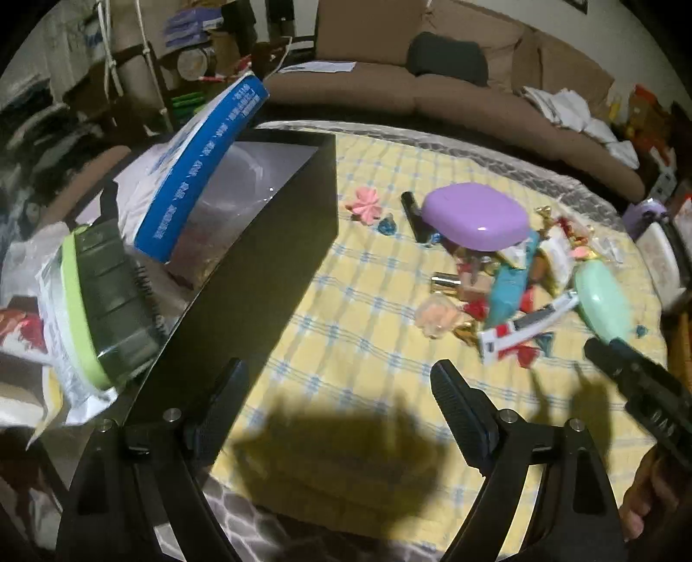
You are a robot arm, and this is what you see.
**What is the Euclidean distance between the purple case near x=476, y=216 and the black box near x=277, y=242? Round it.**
About 21 centimetres

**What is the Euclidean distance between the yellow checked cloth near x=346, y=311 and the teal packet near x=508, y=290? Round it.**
About 16 centimetres

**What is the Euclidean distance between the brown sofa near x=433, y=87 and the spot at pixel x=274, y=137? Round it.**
About 92 centimetres

